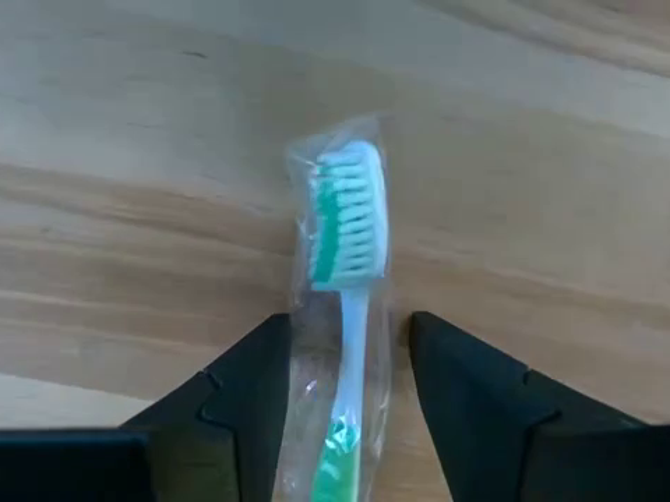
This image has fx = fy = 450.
Q: What distance is there between the surface at (56, 299) and the green-and-white toothbrush @ (345, 279)? A rough figure will do.
A: 7cm
Q: In terms of distance from the camera, by what margin does the surface at (609, 363) exceed the surface at (568, 396)? A rough figure will do.
A: 5cm
Q: Using depth, how far is the surface at (177, 148) from the surface at (349, 357)? A rough figure will do.
A: 6cm
Q: How far does the camera sit from the surface at (177, 148)? A rough figure will do.
A: 10cm
Q: what is distance of the green-and-white toothbrush @ (345, 279) to the camera
A rough figure will do.
A: 10cm
Q: Estimate the camera's range to the surface at (56, 299). A rough figure will do.
A: 10cm
